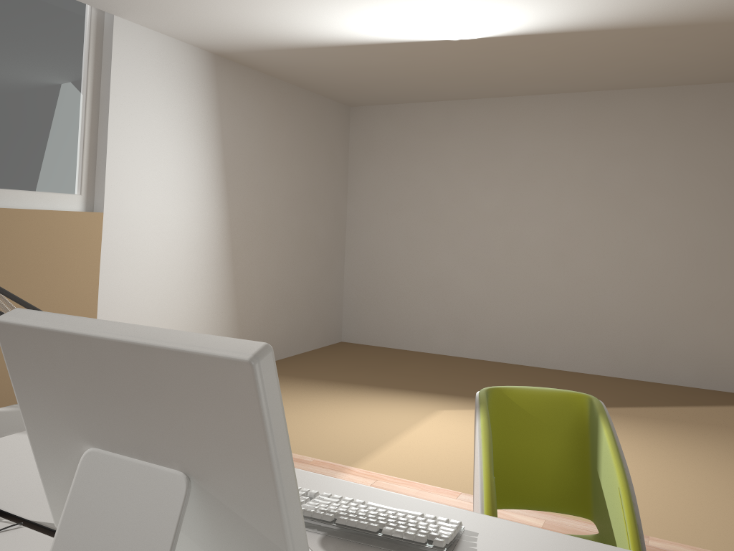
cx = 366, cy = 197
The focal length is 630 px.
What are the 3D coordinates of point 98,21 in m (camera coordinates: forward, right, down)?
(4.22, -1.80, -1.18)

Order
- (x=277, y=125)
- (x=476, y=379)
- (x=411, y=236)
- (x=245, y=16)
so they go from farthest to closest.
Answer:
(x=411, y=236), (x=277, y=125), (x=476, y=379), (x=245, y=16)

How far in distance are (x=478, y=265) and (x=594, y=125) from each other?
5.75ft

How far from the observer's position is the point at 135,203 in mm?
4398

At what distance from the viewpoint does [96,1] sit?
13.0 ft

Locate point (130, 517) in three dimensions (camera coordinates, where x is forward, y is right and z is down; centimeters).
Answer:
(81, -30, 41)

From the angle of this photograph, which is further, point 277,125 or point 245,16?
point 277,125

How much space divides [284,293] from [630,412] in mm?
3130

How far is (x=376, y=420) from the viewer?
4.17 meters

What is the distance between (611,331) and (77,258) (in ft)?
14.8

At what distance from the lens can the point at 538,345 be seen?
6.04m

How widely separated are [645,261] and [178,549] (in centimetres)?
554

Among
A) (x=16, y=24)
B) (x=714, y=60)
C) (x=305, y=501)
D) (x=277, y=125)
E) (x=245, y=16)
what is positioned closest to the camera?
(x=305, y=501)

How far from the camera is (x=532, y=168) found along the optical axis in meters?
6.17

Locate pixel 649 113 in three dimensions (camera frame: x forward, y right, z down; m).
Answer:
(5.72, 2.56, -0.76)

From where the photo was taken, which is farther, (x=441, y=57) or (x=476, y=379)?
(x=476, y=379)

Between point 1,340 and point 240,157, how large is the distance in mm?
4575

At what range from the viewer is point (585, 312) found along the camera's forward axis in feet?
19.3

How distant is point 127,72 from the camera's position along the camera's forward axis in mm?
4328

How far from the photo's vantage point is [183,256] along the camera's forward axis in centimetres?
482

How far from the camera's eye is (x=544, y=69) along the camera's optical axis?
5218 millimetres

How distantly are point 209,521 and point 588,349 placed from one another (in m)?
5.60

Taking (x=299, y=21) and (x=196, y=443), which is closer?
(x=196, y=443)
